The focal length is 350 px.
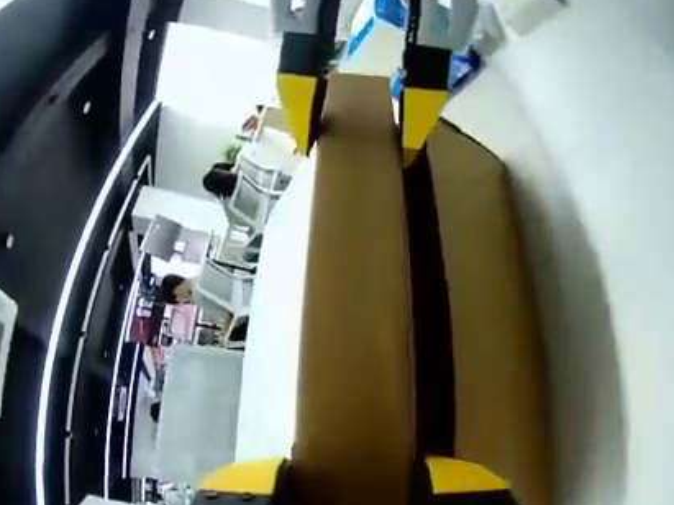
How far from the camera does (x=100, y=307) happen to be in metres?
4.106

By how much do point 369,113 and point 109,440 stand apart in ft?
18.682

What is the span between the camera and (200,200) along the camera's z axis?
5.181 m

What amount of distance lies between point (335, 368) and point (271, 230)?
981mm

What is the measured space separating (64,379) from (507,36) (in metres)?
4.750

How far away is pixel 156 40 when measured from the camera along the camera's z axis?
11.657 ft

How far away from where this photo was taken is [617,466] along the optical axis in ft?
0.344

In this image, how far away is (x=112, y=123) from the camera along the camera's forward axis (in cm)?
347.6

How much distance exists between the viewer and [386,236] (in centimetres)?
13.8

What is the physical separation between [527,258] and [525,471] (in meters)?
0.139

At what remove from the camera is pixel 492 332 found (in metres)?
0.162

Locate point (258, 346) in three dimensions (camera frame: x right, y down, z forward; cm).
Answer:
(-19.9, 23.3, 83.0)

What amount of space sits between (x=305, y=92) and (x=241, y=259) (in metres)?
3.320

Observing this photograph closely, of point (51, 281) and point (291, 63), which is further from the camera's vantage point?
point (51, 281)

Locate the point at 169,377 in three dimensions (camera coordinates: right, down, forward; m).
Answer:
(-0.549, 0.387, 0.974)

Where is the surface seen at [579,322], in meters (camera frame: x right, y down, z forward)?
(0.140, 0.035, 0.161)

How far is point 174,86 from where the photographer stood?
14.027 ft

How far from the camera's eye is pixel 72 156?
276.7 centimetres

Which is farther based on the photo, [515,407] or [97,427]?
[97,427]

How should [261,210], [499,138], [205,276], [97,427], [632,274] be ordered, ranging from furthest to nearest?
1. [97,427]
2. [261,210]
3. [205,276]
4. [499,138]
5. [632,274]

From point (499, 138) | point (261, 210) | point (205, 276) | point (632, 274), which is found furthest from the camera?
point (261, 210)

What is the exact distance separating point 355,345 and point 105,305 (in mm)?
5452
